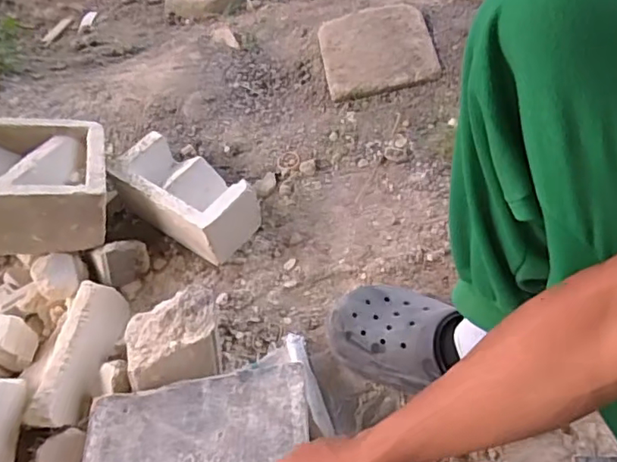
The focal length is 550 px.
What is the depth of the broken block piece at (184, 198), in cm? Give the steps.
Edges: (120, 155), (251, 240)
Actual size ≈ 23.4 cm
Size in the image = √((251 − 120)² + (240 − 155)²) = 156 px
Distance = focal length × actual size / size in the image = 550 × 23.4 / 156 = 82.5 cm
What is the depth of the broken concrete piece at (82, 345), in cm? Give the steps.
Edges: (112, 287), (34, 428)
Actual size ≈ 20.0 cm
Size in the image = √((112 − 34)² + (428 − 287)²) = 161 px
Distance = focal length × actual size / size in the image = 550 × 20.0 / 161 = 68.3 cm
